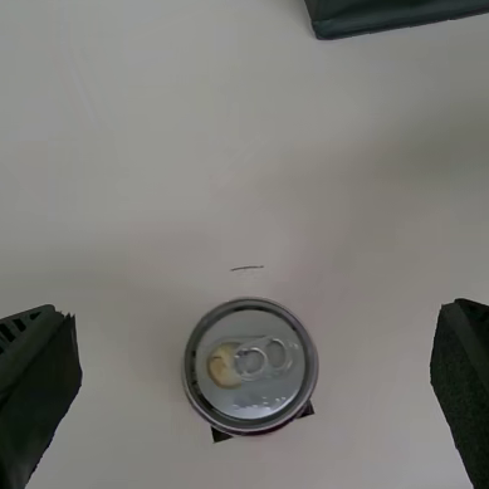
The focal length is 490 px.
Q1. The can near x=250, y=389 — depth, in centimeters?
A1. 33.6 centimeters

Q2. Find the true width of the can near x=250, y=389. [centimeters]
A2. 9.4 centimeters

